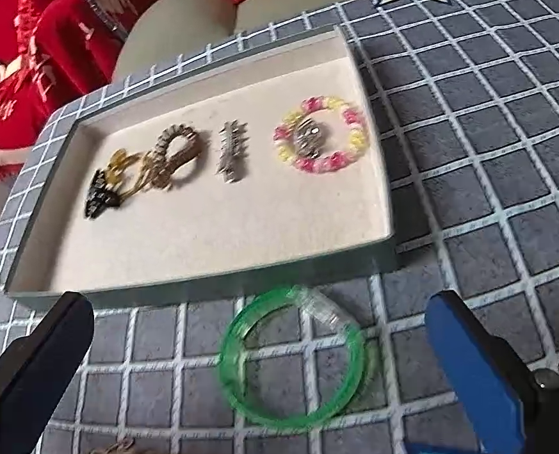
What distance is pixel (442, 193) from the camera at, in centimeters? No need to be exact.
22 cm
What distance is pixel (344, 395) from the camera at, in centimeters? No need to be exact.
17 cm
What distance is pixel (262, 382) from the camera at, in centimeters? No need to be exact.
19 cm
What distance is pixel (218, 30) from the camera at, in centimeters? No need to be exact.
63 cm
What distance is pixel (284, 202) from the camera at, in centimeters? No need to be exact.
25 cm
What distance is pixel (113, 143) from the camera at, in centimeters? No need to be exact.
37 cm
